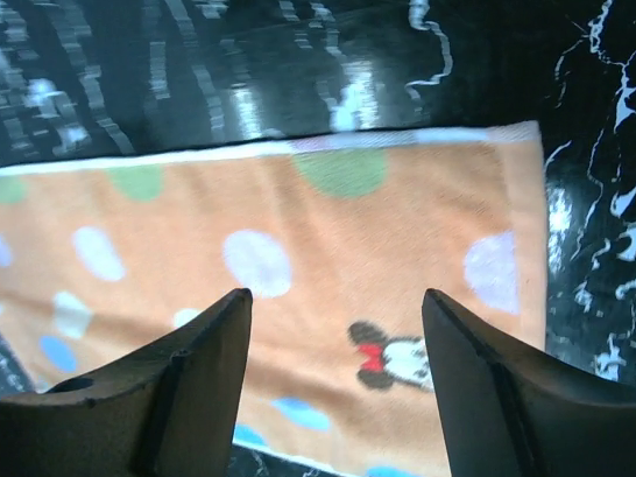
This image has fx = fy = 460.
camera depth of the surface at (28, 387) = 21.0 inches
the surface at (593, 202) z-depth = 6.5 inches
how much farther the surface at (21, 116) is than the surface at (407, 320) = 2.4 inches
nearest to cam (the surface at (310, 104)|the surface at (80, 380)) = the surface at (80, 380)
